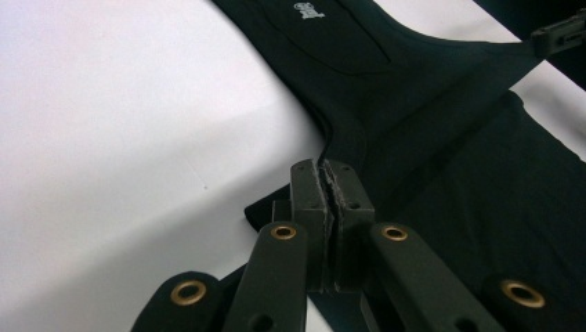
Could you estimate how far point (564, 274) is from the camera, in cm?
22.6
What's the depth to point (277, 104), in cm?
21.1
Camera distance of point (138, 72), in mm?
183
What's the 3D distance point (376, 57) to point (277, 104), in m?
0.138
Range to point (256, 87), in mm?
213
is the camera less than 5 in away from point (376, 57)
Nope.
